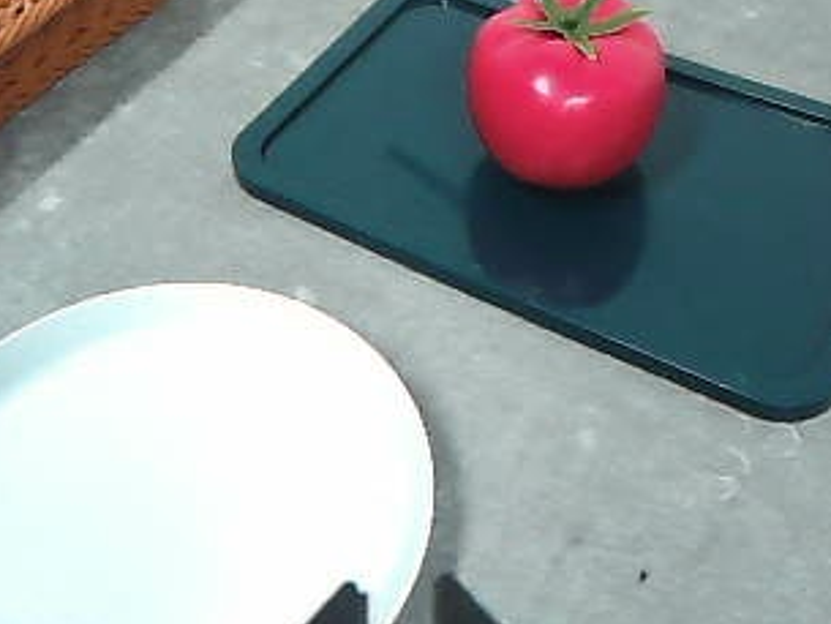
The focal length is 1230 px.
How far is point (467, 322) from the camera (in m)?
0.47
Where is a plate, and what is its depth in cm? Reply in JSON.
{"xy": [118, 508], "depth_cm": 41.5}
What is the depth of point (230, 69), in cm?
57.1
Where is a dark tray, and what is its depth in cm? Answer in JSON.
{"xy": [742, 260], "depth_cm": 47.5}
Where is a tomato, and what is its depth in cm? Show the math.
Position in the image: (568, 69)
Edge pixels: (466, 69), (663, 96)
Apparent size = sqrt((663 - 466)**2 + (96 - 69)**2) = 199 px
Actual size ~ 7.6 cm
Distance = focal length * actual size / apparent size = 1230 * 7.6 / 199 = 47.0 cm
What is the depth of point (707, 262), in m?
0.47
